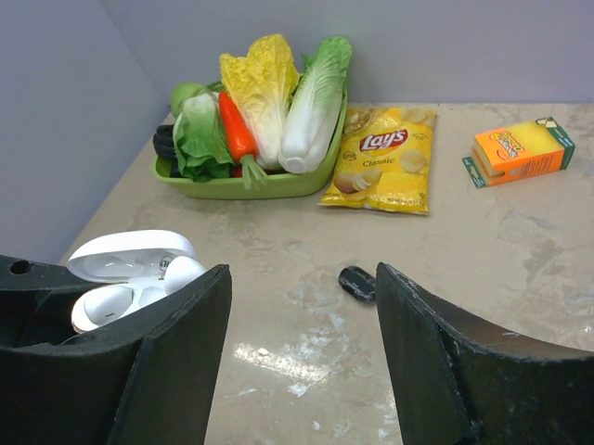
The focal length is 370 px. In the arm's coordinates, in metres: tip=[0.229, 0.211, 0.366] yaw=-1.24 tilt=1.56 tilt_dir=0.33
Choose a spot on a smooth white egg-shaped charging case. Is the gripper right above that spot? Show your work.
Smooth white egg-shaped charging case: pixel (133, 260)
Where the gripper would land: (388, 429)
Offset right in the picture ~ -0.064 m
Offset up in the picture ~ 0.002 m
Picture right, in the arm's axes = (cos(yaw), sin(yaw)) = (cos(-1.24), sin(-1.24)) = (0.325, -0.946)
Picture up, in the arm's axes = (-sin(yaw), cos(yaw)) = (0.946, 0.325)
Move = offset right * picture right + offset up * picture up = -0.064 * (0.325, -0.946) + 0.002 * (0.946, 0.325) = (-0.019, 0.061) m
Goal = tip + move = (0.229, 0.211) + (-0.019, 0.061) = (0.210, 0.272) m
Length of the move = sqrt((-0.019)**2 + 0.061**2) = 0.064 m
Lined up (within 0.02 m)? 0.064 >= 0.02, so no
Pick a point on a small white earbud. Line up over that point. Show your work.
Small white earbud: pixel (106, 303)
Where the gripper would land: (388, 429)
Offset right in the picture ~ -0.073 m
Offset up in the picture ~ -0.014 m (measured parallel to the ground, though from here the point appears above the landing spot)
Picture right, in the arm's axes = (cos(yaw), sin(yaw)) = (cos(-1.24), sin(-1.24)) = (0.325, -0.946)
Picture up, in the arm's axes = (-sin(yaw), cos(yaw)) = (0.946, 0.325)
Move = offset right * picture right + offset up * picture up = -0.073 * (0.325, -0.946) + (-0.014) * (0.946, 0.325) = (-0.037, 0.065) m
Goal = tip + move = (0.229, 0.211) + (-0.037, 0.065) = (0.192, 0.276) m
Length of the move = sqrt((-0.037)**2 + 0.065**2) = 0.075 m
Already lined up (within 0.02 m)? 0.075 >= 0.02, so no
